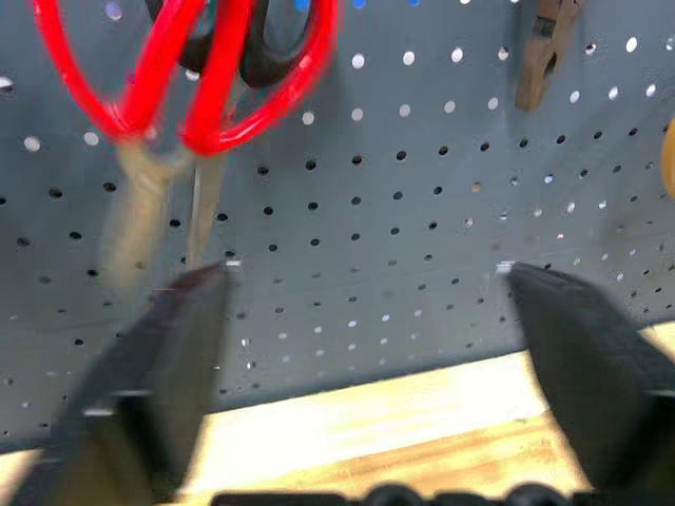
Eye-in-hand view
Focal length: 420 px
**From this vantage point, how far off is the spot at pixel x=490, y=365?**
It's about 33.1 centimeters away.

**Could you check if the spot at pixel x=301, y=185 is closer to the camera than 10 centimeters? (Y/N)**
N

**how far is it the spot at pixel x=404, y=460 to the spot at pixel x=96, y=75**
28.1 centimeters or so.

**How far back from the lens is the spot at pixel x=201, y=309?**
Estimated at 8.4 centimeters.

